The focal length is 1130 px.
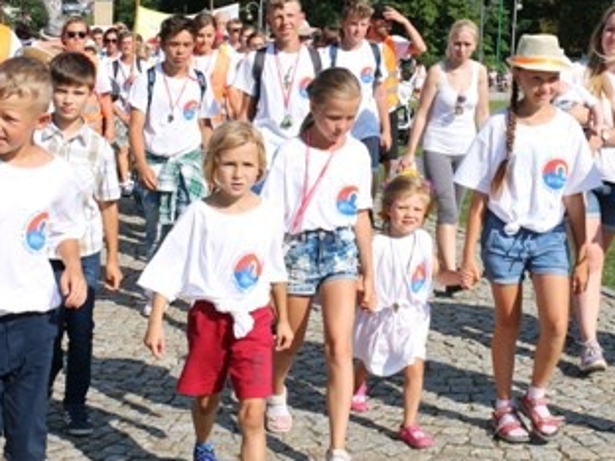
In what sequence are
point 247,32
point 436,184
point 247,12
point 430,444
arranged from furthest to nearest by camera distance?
point 247,12, point 247,32, point 436,184, point 430,444

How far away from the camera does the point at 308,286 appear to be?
4930 mm

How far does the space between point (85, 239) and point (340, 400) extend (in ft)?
5.01

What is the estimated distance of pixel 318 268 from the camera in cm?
490

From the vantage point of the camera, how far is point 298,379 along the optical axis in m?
6.26

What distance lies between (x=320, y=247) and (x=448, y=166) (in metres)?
3.48

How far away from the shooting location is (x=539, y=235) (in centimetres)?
518

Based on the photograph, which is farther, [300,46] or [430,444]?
[300,46]

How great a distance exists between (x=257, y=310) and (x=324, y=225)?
2.24 feet

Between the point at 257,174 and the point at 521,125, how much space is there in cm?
146

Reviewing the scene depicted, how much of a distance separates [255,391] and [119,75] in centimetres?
1018

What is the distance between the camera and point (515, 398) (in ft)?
19.1

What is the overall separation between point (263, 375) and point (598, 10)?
56283 mm

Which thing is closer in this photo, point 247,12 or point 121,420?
point 121,420

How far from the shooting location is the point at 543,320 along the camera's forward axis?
17.1 ft

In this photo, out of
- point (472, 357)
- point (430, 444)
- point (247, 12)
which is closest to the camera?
point (430, 444)

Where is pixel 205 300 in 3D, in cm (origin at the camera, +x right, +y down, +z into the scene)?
(-39, 27, 436)

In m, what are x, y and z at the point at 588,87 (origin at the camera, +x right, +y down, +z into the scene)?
(1.58, -0.80, 6.40)

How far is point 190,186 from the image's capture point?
305 inches

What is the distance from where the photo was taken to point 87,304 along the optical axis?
5300 mm

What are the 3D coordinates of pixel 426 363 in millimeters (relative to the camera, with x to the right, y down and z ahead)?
(686, 766, 6597)

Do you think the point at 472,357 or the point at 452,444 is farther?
the point at 472,357

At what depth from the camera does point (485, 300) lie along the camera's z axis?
8310 mm
